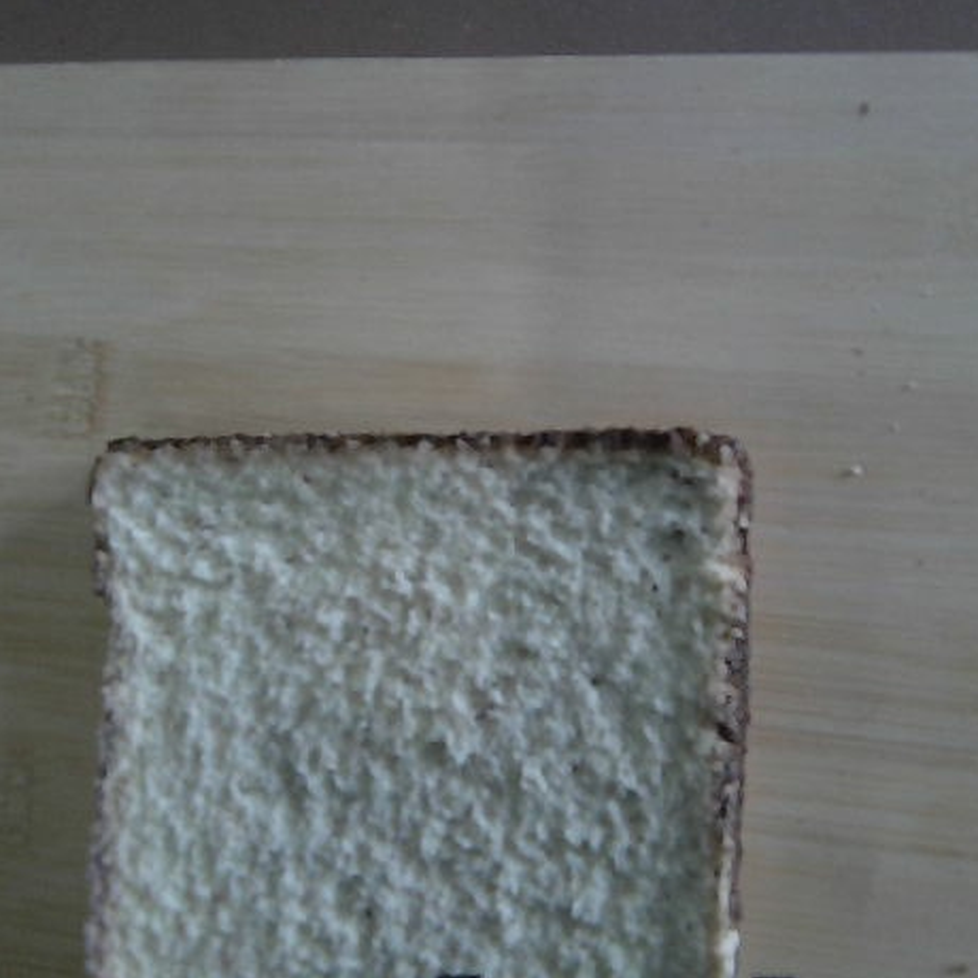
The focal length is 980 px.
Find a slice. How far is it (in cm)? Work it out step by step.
Position in the image: (426, 689)
Endpoints: (105, 721), (745, 721)
Size in the image = 745 - 105 = 640 px
Real size ≈ 10.5 cm
Depth = focal length × real size / size in the image = 980 × 10.5 / 640 = 16.1 cm
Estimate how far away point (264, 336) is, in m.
0.183
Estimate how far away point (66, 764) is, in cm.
18.2
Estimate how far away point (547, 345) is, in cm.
17.3
